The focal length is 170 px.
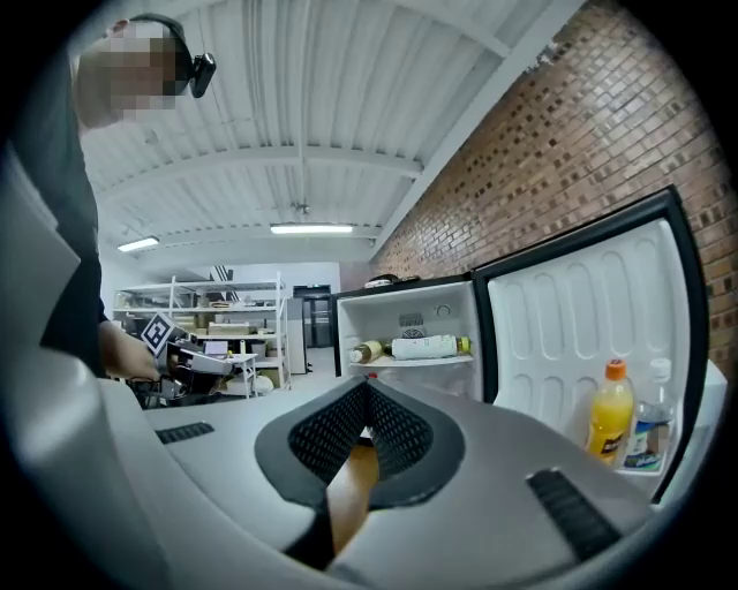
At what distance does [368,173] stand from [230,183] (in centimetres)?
178.9

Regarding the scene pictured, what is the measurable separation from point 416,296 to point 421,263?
1500 mm

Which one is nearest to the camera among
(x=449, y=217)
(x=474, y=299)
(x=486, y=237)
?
(x=474, y=299)

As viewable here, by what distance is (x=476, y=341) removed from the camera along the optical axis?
38.0 centimetres

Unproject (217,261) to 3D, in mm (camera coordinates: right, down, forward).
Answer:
(-2975, -598, 2787)

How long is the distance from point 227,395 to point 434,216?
381.8 cm

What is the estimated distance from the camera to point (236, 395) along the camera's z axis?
2145mm

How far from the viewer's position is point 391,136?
4.732ft

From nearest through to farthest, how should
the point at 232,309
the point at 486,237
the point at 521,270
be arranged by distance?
the point at 521,270, the point at 486,237, the point at 232,309

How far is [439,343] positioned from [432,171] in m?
1.838

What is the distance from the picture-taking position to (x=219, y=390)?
6.458 ft

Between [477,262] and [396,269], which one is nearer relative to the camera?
[477,262]

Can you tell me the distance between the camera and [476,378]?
0.376 m

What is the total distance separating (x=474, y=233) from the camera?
1.177 m

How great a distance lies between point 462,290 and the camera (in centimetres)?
43.7

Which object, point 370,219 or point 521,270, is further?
point 370,219

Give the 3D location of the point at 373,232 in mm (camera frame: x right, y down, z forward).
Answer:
(99, -1128, 3221)

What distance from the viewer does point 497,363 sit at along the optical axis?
0.294m

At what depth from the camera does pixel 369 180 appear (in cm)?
205.5

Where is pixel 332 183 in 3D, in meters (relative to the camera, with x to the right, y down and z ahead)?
(-0.464, -1.419, 2.061)

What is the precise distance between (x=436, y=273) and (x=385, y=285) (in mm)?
1356

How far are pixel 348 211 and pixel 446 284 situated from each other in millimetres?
2655

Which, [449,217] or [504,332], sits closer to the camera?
[504,332]
